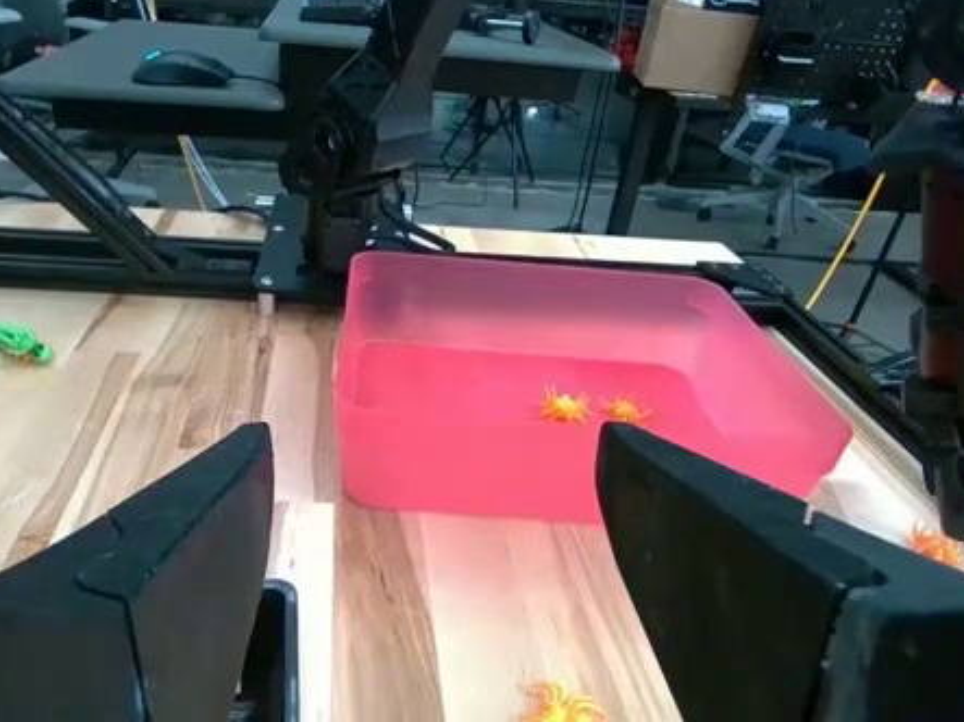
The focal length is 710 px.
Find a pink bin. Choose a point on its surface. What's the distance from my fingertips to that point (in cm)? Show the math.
Where the fingertips would meet: pixel (447, 450), depth ≈ 10.9 cm
Pink bin: pixel (475, 331), depth ≈ 51.8 cm
Forward = object depth - fingertip depth = 51.8 - 10.9 = 40.9 cm
Right of the fingertips ≈ 6.0 cm
Down from the fingertips ≈ -1.8 cm
Distance = √(forward² + right² + down²) = √(40.9² + 6.0² + (-1.8)²) = 41.4 cm
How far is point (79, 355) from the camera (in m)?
0.465
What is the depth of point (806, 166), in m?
3.165
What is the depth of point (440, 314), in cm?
51.9
